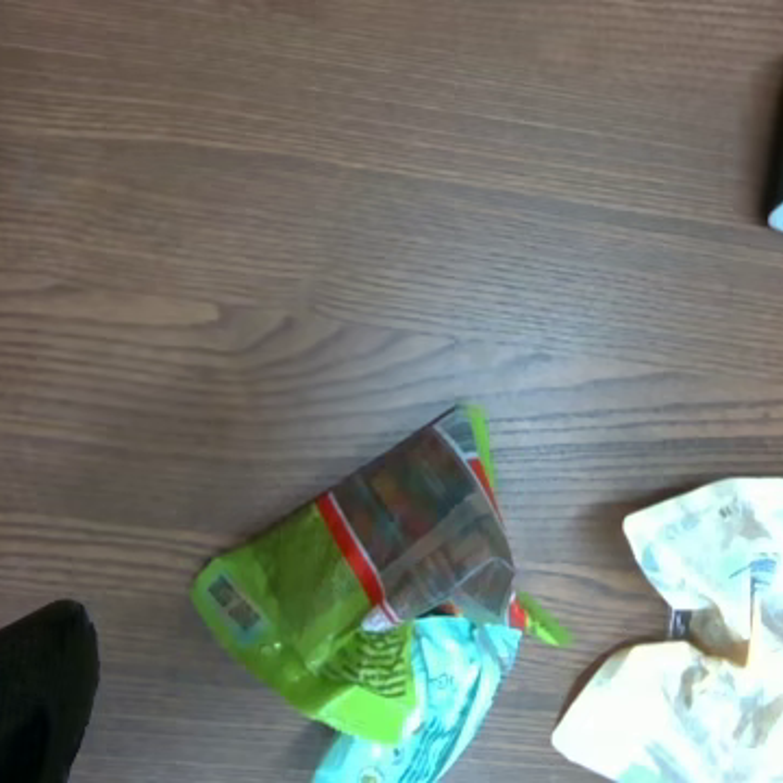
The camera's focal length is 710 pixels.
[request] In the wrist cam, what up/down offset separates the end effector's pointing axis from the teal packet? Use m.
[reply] 0.190 down
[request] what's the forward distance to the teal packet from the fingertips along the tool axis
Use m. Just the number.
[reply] 0.181
